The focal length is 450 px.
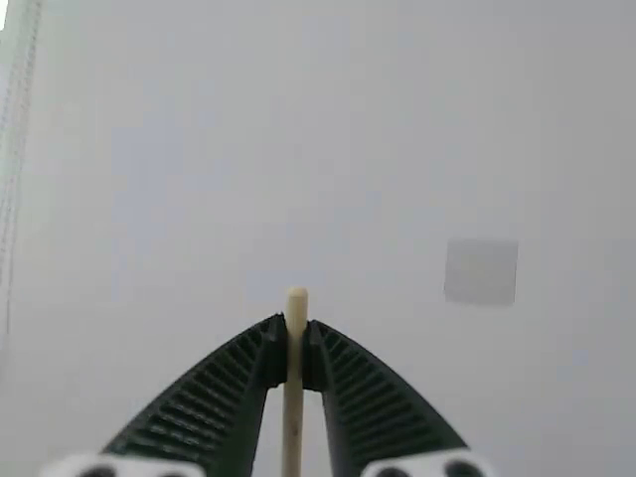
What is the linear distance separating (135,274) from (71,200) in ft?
0.354

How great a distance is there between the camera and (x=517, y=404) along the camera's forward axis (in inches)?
14.48

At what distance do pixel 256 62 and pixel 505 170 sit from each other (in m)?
0.256

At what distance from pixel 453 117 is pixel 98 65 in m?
0.360

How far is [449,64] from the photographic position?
0.406 metres

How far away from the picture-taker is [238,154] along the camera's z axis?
0.444 metres

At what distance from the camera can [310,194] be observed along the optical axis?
0.431 metres

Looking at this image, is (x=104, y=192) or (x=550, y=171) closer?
(x=550, y=171)

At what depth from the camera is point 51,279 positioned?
1.579 ft

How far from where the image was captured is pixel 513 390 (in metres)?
0.370

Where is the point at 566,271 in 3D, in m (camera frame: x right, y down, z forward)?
(0.206, 0.031, 0.368)

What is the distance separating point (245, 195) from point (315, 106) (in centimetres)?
10.9

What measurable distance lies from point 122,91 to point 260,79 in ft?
0.477

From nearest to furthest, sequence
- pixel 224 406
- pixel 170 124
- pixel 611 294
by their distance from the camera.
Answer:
pixel 224 406 → pixel 611 294 → pixel 170 124

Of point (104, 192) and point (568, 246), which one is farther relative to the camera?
point (104, 192)

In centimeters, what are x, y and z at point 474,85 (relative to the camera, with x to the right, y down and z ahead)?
(14.2, -13.1, 40.0)

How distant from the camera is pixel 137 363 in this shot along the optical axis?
1.509ft

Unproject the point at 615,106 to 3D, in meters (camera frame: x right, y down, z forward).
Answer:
(0.250, -0.105, 0.373)

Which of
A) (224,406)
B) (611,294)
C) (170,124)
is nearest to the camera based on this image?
(224,406)

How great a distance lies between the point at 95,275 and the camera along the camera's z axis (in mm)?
472

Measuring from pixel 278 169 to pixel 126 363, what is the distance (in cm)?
25.1

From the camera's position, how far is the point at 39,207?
1.589 feet

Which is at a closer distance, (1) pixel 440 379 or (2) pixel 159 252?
(1) pixel 440 379
